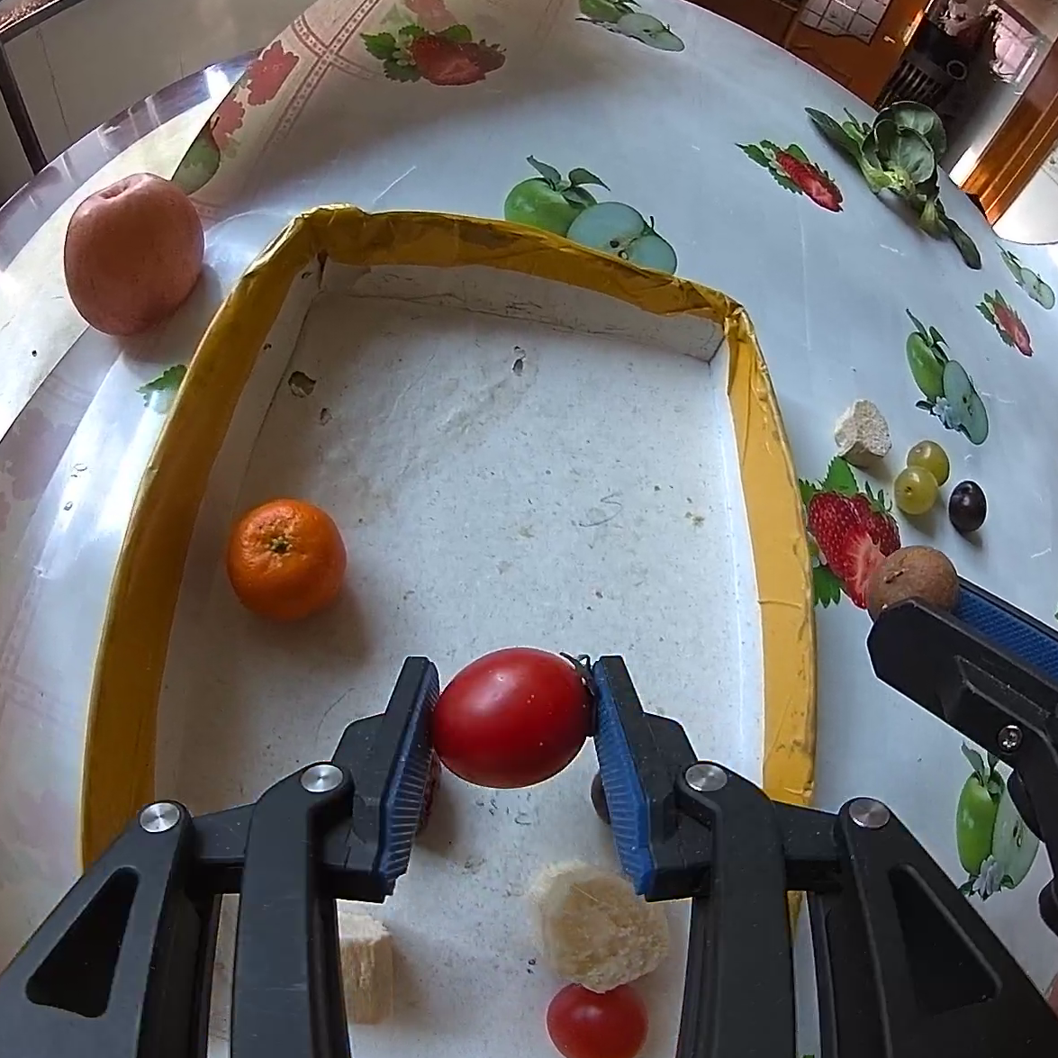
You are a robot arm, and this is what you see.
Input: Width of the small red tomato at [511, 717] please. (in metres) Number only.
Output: 0.032
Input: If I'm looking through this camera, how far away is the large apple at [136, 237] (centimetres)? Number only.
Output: 16.3
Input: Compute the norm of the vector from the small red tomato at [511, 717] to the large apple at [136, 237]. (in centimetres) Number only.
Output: 22.5
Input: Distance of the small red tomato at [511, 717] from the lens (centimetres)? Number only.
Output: 10.1
